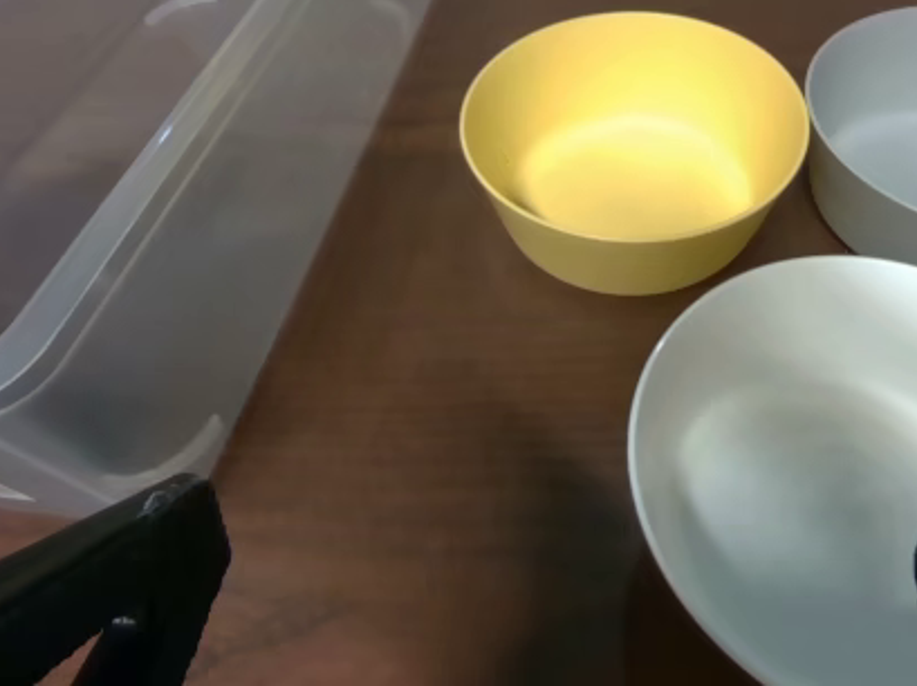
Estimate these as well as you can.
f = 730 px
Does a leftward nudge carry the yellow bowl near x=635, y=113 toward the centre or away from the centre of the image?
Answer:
Toward the centre.
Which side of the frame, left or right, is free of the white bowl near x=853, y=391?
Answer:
Left.
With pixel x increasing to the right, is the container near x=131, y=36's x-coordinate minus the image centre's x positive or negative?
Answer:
Negative.
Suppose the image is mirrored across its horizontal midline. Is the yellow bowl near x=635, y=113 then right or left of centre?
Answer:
Right.
